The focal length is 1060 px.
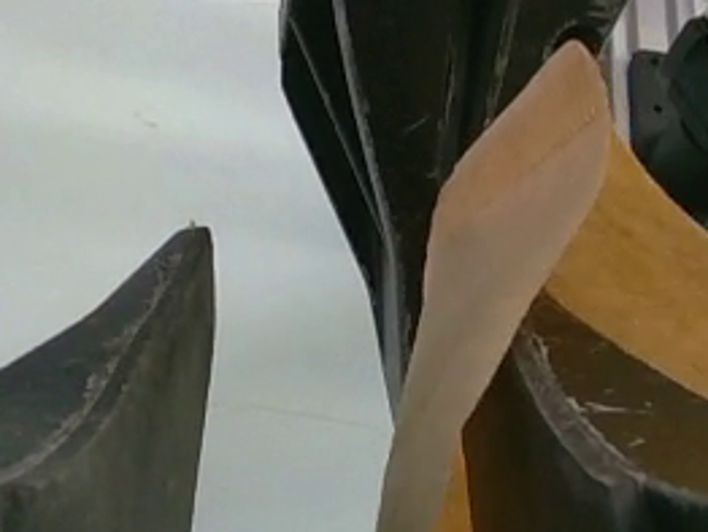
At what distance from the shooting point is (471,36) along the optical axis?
0.163 metres

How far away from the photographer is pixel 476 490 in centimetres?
12.6

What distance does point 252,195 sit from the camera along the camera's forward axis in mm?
630

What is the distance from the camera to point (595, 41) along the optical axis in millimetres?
167

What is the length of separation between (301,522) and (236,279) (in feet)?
0.452

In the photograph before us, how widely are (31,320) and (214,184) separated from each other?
131 mm

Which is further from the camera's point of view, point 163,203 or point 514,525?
point 163,203

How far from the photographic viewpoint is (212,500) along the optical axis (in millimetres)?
549

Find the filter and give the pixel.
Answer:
(660, 279)

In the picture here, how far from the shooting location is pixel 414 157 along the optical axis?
0.567ft

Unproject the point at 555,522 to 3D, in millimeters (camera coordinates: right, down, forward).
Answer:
(15, 19, 82)

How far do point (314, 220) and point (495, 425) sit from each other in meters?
0.520

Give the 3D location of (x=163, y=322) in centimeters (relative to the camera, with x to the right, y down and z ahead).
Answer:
(-1.9, 0.6, 10.9)

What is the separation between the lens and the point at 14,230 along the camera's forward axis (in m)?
0.600

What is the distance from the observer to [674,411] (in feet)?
0.285

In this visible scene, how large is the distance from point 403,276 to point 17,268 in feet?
1.478
